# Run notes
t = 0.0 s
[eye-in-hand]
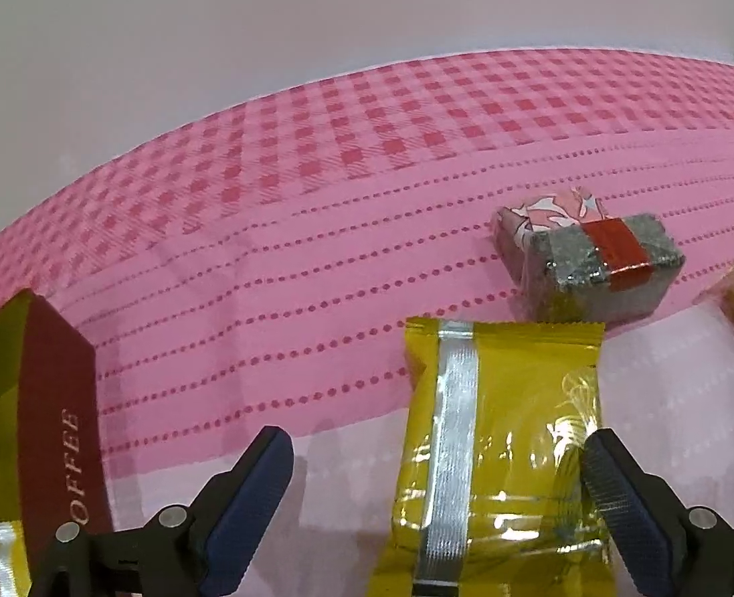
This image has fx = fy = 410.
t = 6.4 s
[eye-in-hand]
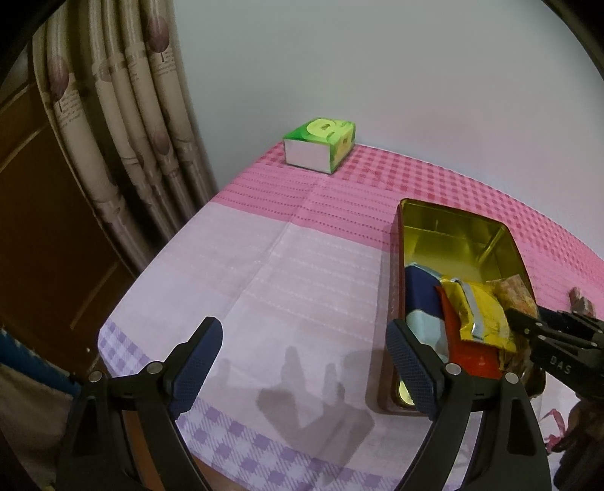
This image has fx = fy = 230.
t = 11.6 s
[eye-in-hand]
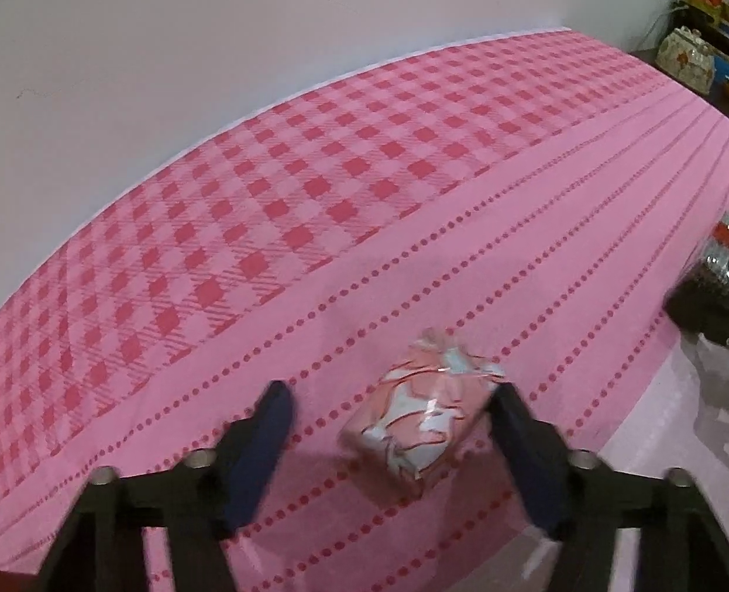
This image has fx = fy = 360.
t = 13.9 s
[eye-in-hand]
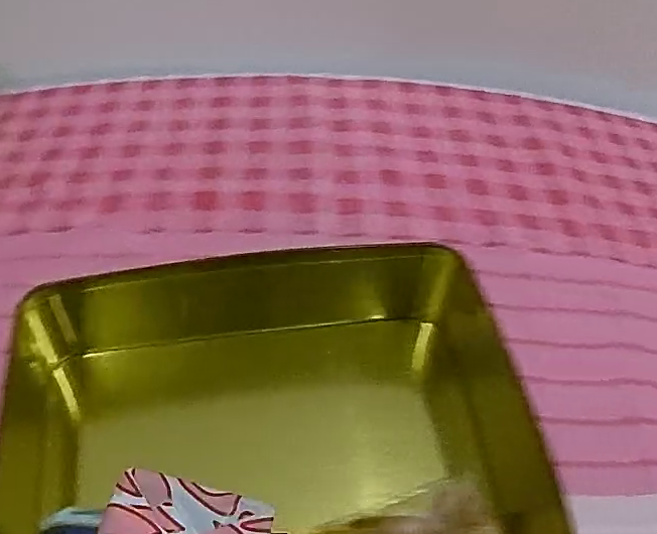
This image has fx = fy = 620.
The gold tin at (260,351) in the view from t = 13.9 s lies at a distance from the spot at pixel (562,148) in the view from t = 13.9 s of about 256 mm.
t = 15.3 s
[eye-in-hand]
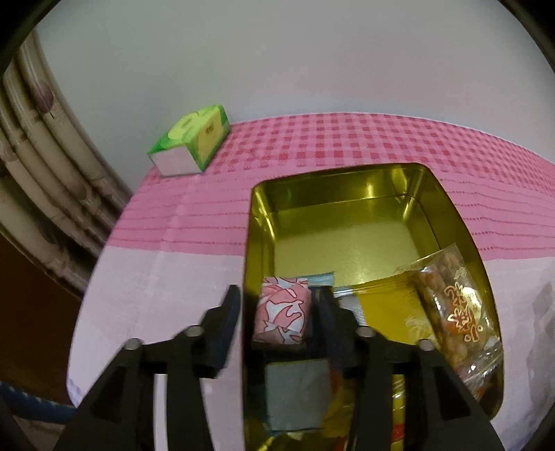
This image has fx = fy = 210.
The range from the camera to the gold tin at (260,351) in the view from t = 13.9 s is 258 mm.
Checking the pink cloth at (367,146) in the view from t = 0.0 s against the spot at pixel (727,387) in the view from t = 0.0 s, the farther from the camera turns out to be the pink cloth at (367,146) in the view from t = 0.0 s.
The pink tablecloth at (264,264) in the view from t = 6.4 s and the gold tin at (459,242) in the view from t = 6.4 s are 268 mm apart.
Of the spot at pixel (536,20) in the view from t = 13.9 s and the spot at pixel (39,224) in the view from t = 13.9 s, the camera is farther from the spot at pixel (536,20) in the view from t = 13.9 s.
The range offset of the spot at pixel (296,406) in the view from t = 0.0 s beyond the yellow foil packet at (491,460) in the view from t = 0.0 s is 44 mm.
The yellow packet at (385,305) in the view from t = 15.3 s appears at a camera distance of 109 mm.
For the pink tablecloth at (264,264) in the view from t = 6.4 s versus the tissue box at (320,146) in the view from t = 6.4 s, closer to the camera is the pink tablecloth.
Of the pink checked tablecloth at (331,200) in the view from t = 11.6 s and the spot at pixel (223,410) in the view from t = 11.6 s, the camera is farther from the pink checked tablecloth at (331,200) in the view from t = 11.6 s.
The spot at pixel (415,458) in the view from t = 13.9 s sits 230 mm from the camera.
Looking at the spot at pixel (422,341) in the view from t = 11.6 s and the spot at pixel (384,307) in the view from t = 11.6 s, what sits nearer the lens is the spot at pixel (422,341) in the view from t = 11.6 s.
